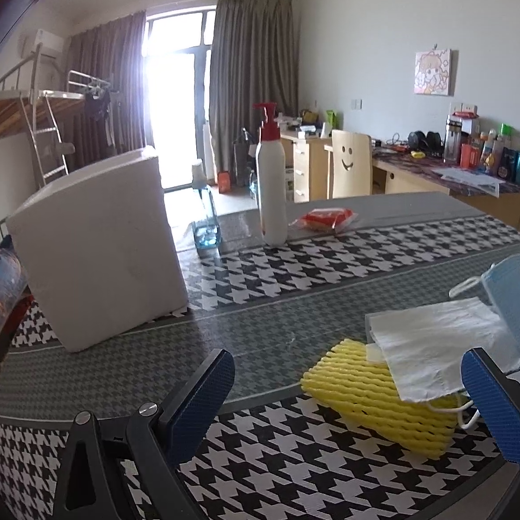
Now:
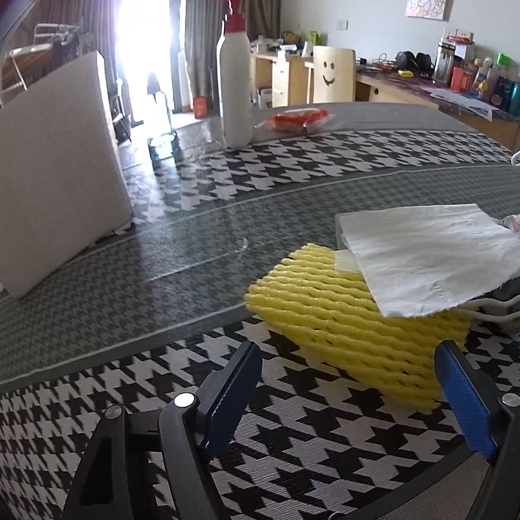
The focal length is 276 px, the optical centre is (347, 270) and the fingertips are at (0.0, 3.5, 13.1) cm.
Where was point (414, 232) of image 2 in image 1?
[426, 327]
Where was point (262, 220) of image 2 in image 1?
[305, 317]
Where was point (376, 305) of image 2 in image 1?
[396, 388]
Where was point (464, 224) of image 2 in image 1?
[466, 316]
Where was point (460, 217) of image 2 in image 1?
[463, 311]
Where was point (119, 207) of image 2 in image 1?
[178, 294]
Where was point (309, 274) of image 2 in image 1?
[347, 364]
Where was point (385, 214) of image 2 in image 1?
[404, 314]
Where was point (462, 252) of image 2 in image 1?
[462, 343]
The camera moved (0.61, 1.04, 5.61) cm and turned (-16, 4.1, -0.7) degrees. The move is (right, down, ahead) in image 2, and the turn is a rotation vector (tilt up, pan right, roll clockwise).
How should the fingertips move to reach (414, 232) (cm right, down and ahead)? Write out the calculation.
Match in image 1: (426, 327)
Lens distortion: too large to triangulate
Estimated depth: about 16.7 cm
Right of the camera: about 4.2 cm
Down from the camera: about -2.4 cm
From the fingertips = (right, down, depth) - fingertips = (4.2, -2.4, 16.7) - (0.0, 3.5, 13.1) = (4.2, -5.9, 3.6) cm
Would closing now pinch that exact spot? no
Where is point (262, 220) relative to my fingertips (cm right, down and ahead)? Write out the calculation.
Match in image 1: (305, 317)
Lens distortion: too large to triangulate
Estimated depth: about 20.5 cm
Right of the camera: about -6.6 cm
Down from the camera: about -3.9 cm
From the fingertips = (right, down, depth) - fingertips = (-6.6, -3.9, 20.5) - (0.0, 3.5, 13.1) = (-6.6, -7.4, 7.4) cm
Would closing now pinch that exact spot? no
